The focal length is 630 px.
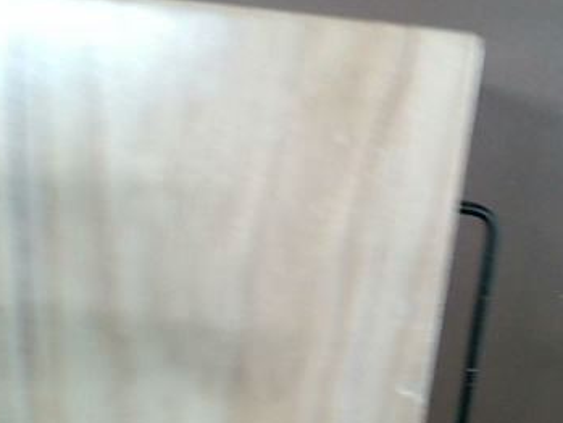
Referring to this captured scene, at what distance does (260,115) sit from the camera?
0.316 metres

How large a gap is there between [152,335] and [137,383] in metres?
0.030

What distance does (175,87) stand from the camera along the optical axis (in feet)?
1.054

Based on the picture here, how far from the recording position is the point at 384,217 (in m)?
0.312

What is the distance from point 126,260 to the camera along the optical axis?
33.6cm

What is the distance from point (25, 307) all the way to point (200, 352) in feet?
0.324

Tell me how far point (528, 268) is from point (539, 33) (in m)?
0.189

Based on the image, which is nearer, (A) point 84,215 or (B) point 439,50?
(B) point 439,50

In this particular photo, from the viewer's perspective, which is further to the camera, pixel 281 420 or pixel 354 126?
pixel 281 420

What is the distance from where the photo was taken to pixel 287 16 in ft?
1.013

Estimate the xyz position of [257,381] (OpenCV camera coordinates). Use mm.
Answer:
(-13, 91, 333)

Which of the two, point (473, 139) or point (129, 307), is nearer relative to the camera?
point (129, 307)

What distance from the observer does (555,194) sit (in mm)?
493

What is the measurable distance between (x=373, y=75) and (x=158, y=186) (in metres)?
0.121

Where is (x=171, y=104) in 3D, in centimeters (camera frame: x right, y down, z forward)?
(-5.4, -5.3, 32.2)

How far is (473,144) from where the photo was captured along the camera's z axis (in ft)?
1.643

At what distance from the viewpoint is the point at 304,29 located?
1.010 feet
